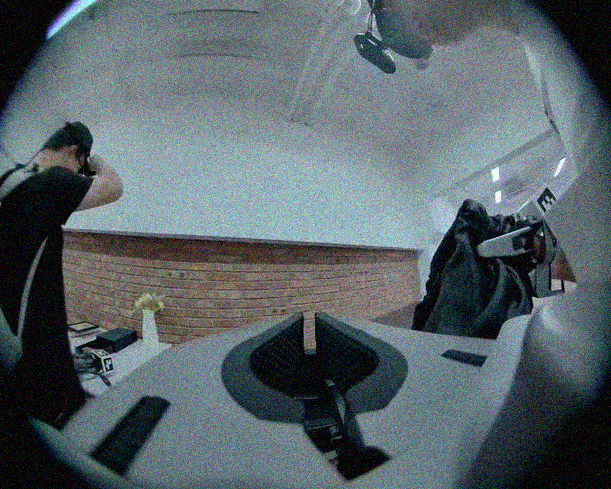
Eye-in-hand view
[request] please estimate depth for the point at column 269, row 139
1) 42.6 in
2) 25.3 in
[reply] 1
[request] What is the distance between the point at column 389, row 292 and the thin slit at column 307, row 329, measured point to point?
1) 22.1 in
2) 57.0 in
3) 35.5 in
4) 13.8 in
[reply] 3
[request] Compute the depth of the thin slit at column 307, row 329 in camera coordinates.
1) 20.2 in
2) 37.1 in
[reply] 2
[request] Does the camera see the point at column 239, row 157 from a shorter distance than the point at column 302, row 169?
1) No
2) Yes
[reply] 2
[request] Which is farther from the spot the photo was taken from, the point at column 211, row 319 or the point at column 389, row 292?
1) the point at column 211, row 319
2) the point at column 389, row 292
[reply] 2
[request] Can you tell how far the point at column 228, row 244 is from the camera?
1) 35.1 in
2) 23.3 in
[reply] 1
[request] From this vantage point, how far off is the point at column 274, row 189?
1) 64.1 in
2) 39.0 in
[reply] 2
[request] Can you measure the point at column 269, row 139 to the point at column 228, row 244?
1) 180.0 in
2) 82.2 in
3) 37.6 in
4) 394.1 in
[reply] 3
